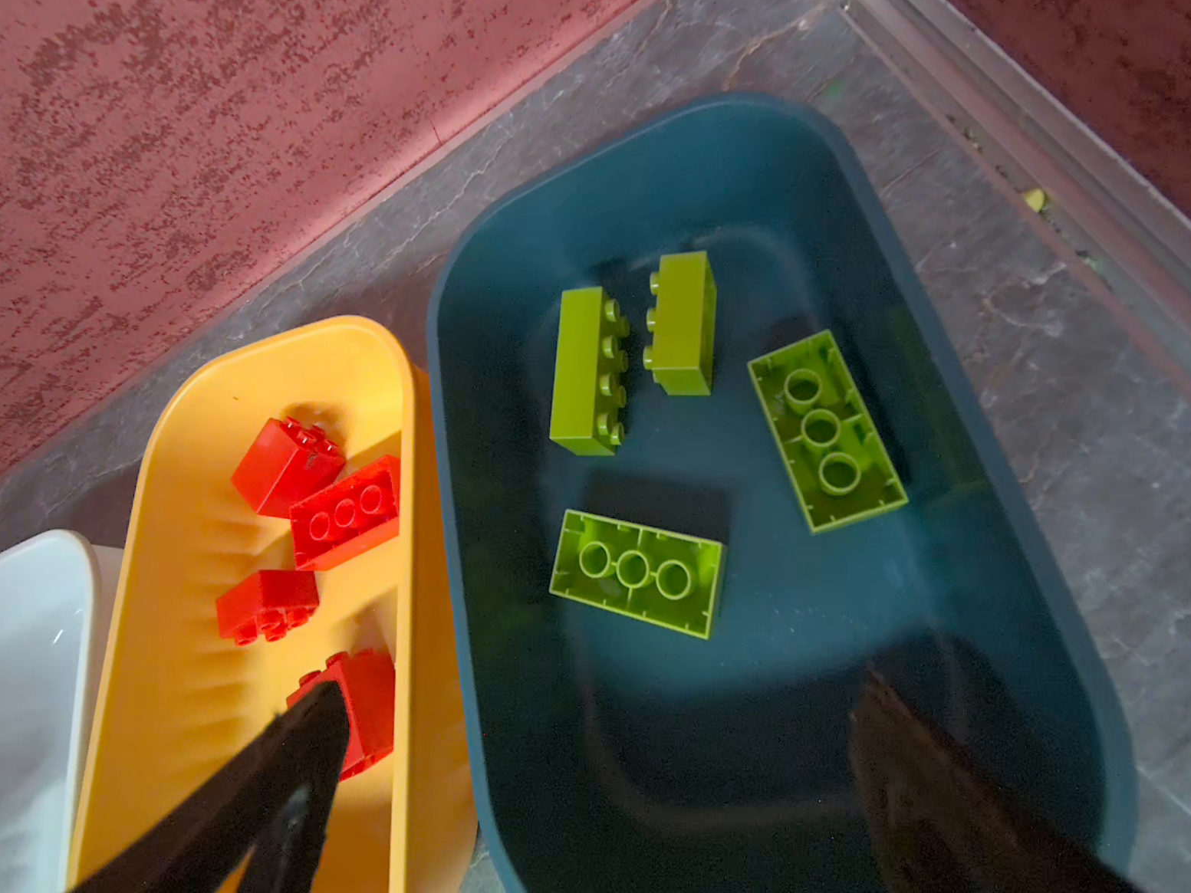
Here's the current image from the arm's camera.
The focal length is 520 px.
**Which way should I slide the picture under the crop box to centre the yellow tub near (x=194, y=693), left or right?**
right

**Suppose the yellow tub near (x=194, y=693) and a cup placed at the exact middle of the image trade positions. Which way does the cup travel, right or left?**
left

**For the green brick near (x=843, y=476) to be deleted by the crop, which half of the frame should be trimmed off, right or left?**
right

